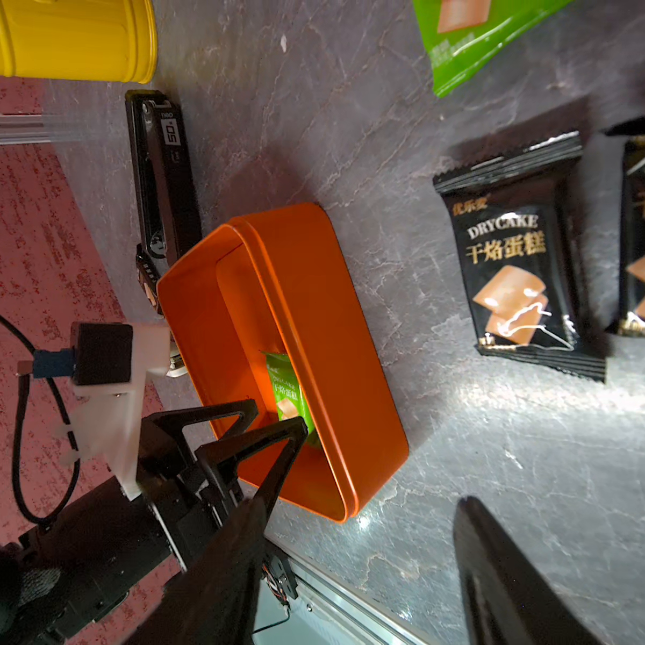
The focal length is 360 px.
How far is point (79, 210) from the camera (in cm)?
72.7
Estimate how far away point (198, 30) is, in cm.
25.8
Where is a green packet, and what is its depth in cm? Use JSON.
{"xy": [466, 28], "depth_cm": 12.7}
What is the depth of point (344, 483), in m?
0.209
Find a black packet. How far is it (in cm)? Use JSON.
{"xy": [506, 198], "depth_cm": 13.7}
